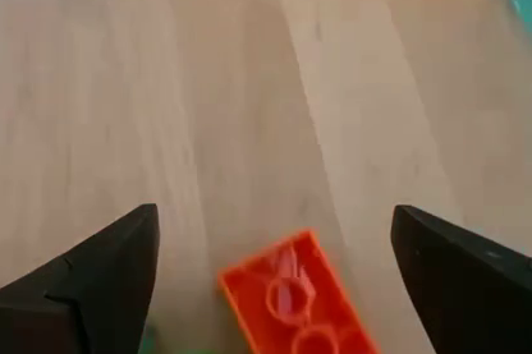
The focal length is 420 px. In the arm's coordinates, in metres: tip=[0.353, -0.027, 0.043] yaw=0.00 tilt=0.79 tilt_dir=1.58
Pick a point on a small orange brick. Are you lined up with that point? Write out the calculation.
Small orange brick: at (301, 322)
Going straight down, the gripper lands at: (276, 235)
Error right in the picture ≈ 0.006 m
Error up in the picture ≈ -0.024 m
Picture right, in the arm's axes = (cos(yaw), sin(yaw)) = (cos(0.00), sin(0.00)) = (1.000, 0.000)
Picture up, in the arm's axes = (-sin(yaw), cos(yaw)) = (0.000, 1.000)
Move = error right · picture right + error up · picture up = 0.006 · (1.000, 0.000) + (-0.024) · (0.000, 1.000) = (0.006, -0.024) m
Goal = tip + move = (0.353, -0.027) + (0.006, -0.024) = (0.359, -0.051) m
Length of the move = √(0.006² + (-0.024)²) = 0.025 m
Lined up (within 0.02 m)? 0.025 ≥ 0.02, so no
